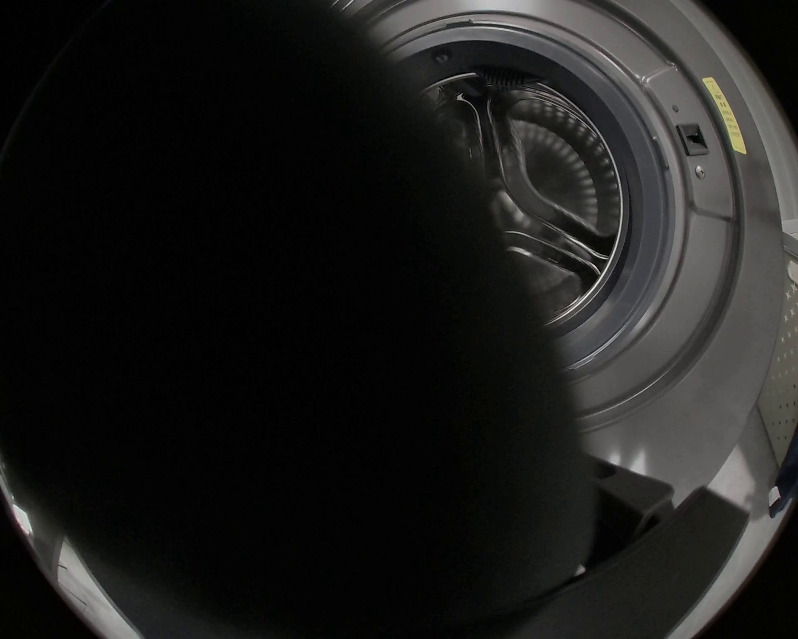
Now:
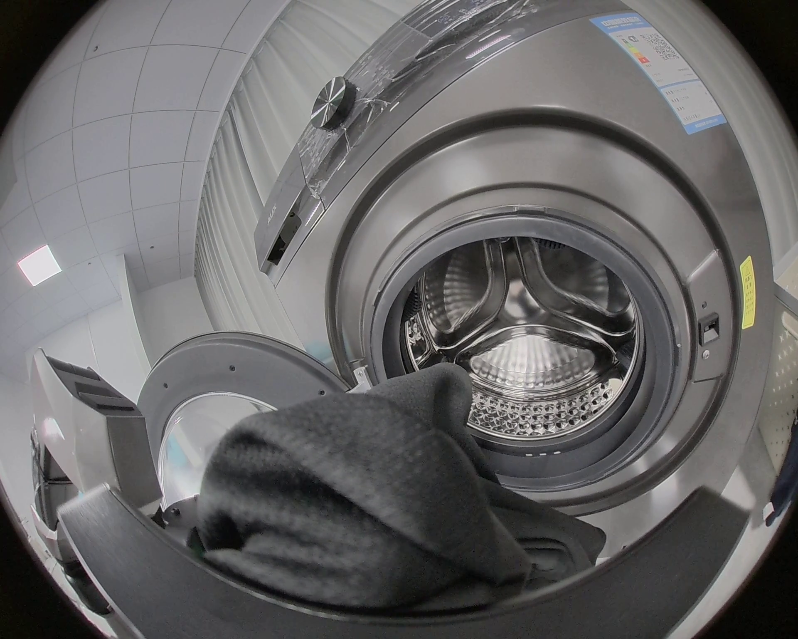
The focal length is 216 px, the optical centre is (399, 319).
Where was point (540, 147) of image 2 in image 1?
out of view
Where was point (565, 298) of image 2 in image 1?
[547, 205]
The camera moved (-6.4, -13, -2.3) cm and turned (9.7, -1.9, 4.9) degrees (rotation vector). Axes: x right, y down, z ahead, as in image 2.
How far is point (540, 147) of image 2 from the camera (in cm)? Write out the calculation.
In image 1: out of view, so can't triangulate
Depth ≈ 10.8 cm
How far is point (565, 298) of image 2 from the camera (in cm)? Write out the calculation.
In image 1: (547, 205)
Lens distortion: too large to triangulate
Depth ≈ 35.7 cm
